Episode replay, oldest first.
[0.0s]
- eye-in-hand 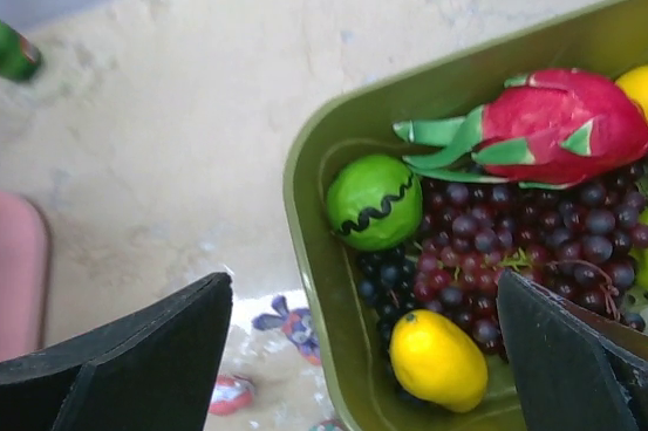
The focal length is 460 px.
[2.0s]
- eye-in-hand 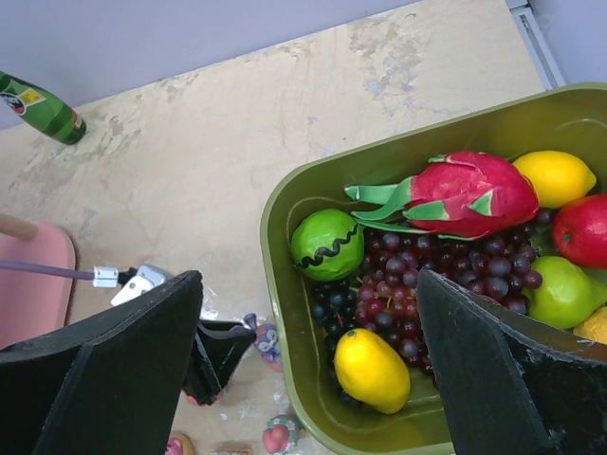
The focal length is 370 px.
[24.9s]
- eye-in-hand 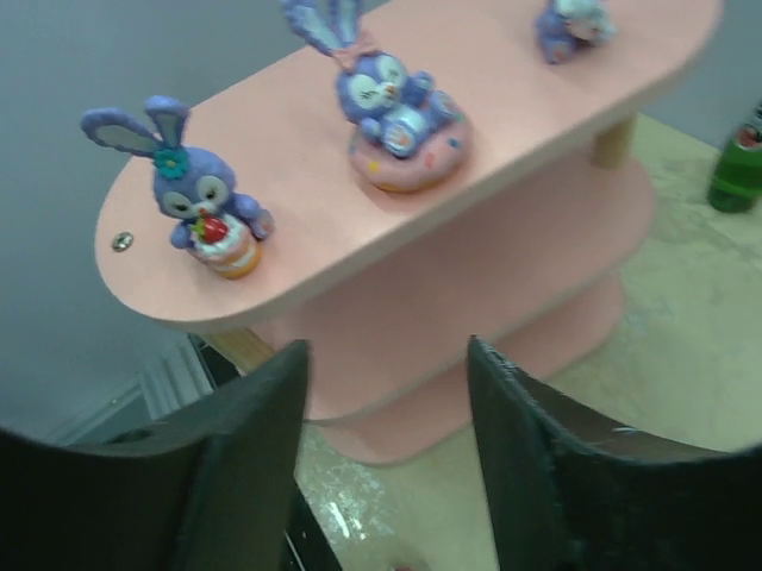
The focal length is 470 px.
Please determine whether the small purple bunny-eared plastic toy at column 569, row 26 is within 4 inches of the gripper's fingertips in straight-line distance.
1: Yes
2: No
2

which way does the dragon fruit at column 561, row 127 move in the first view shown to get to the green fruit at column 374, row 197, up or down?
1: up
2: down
2

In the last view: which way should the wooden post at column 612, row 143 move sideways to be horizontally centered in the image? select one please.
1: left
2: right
1

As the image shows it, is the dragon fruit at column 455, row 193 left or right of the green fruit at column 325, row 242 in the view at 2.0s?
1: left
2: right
2

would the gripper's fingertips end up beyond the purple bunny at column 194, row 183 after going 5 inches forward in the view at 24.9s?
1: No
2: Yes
2

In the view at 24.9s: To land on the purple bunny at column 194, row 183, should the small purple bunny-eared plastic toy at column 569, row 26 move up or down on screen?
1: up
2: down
2

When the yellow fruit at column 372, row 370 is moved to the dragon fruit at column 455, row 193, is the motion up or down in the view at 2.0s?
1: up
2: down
1

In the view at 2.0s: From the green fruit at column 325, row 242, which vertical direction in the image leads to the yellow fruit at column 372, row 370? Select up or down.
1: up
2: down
2

